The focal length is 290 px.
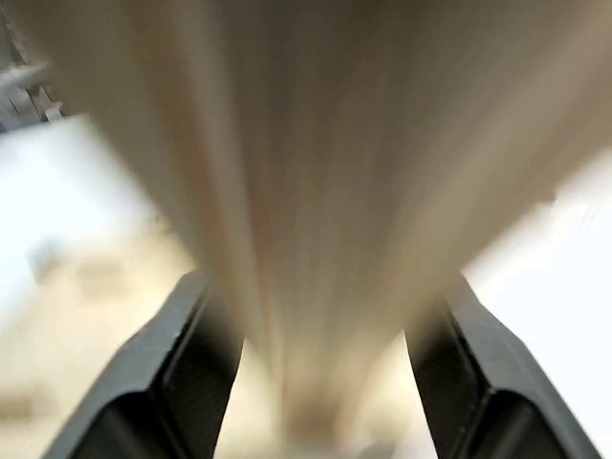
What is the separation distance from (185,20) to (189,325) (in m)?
0.058

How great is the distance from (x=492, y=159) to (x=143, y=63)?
0.073 metres

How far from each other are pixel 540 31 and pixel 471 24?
0.018 metres

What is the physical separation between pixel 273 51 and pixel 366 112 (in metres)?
0.019

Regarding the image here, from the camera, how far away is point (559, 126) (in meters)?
0.063

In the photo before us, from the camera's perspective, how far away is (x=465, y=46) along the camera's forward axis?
0.049m

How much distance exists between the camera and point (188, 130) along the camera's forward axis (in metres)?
0.058

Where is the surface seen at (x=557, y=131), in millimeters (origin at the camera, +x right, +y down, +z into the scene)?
(52, -24, 63)

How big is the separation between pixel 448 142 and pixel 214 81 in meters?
0.045

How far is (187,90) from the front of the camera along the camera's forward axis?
0.184ft

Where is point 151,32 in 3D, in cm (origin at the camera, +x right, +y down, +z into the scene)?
(-3.3, -4.1, 5.7)

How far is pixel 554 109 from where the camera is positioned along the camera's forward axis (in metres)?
0.061

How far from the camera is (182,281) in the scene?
67 millimetres

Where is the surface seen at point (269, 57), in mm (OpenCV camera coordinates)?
(-8, -32, 50)

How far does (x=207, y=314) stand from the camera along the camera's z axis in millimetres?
64

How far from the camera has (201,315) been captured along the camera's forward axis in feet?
0.204

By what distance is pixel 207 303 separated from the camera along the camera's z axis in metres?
0.064
